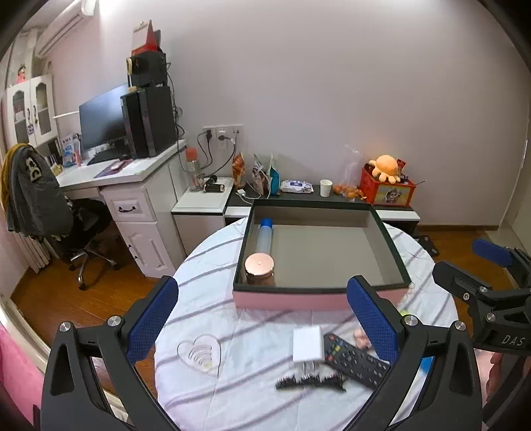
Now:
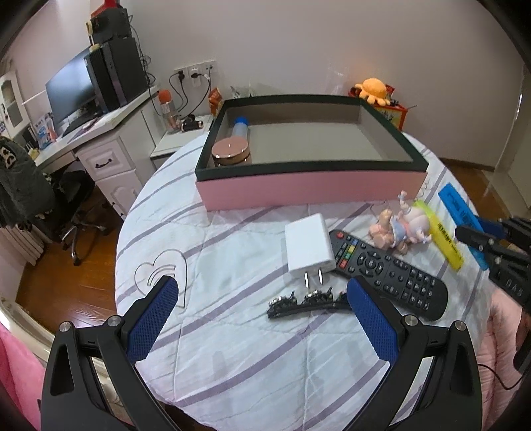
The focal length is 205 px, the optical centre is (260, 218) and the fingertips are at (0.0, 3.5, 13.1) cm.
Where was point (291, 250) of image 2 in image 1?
[295, 347]
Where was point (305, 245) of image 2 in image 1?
[305, 346]
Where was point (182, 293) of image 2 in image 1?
[216, 367]
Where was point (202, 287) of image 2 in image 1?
[231, 365]
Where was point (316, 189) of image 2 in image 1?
[319, 303]
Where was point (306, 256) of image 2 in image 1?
[305, 353]
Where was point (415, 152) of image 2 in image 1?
[402, 267]
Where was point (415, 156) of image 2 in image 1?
[402, 272]
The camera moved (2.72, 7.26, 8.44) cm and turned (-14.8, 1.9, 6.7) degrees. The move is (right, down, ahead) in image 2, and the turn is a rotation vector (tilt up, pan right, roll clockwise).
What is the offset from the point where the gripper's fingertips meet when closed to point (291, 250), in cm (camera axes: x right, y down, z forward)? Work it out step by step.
Match in image 1: (295, 347)
Lens distortion: too large to triangulate
Depth ≈ 17.7 cm
Right of the camera = (x - centre x) × depth / focal length = (291 - 260) × 17.7 / 205 = 2.7 cm
Down from the camera = (y - centre y) × depth / focal length = (250 - 218) × 17.7 / 205 = 2.8 cm
Offset = (right, down, depth) - fingertips = (2.7, 2.8, 17.7) - (0.0, 3.5, 13.1) = (2.7, -0.7, 4.6) cm
Would closing now pinch that exact spot? no
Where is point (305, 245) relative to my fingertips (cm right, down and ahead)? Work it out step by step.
Match in image 1: (305, 346)
Lens distortion: too large to triangulate
Depth ≈ 17.2 cm
Right of the camera = (x - centre x) × depth / focal length = (305 - 260) × 17.2 / 205 = 3.8 cm
Down from the camera = (y - centre y) × depth / focal length = (245 - 218) × 17.2 / 205 = 2.3 cm
Offset = (right, down, depth) - fingertips = (3.8, 2.3, 17.2) - (0.0, 3.5, 13.1) = (3.8, -1.2, 4.1) cm
Would closing now pinch that exact spot? no
